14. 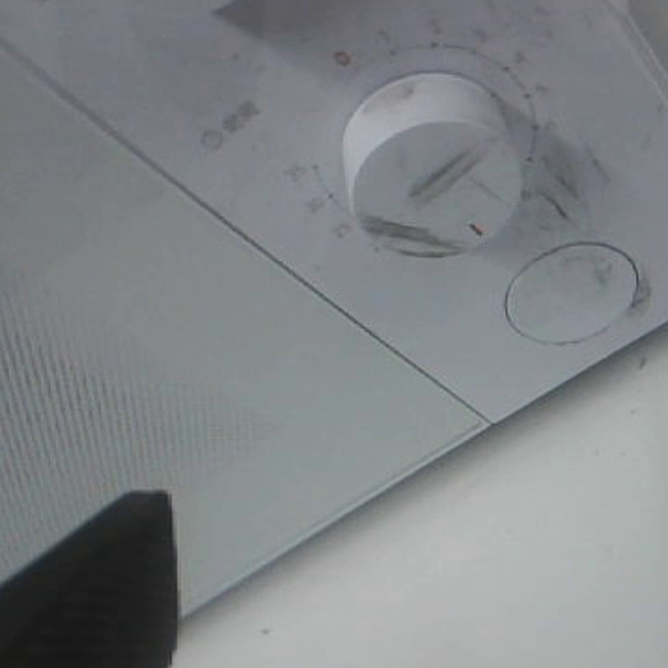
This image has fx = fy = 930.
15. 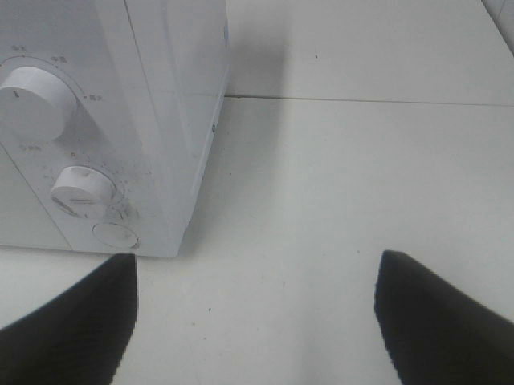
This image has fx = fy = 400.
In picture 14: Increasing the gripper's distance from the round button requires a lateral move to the left.
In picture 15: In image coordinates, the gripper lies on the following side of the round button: right.
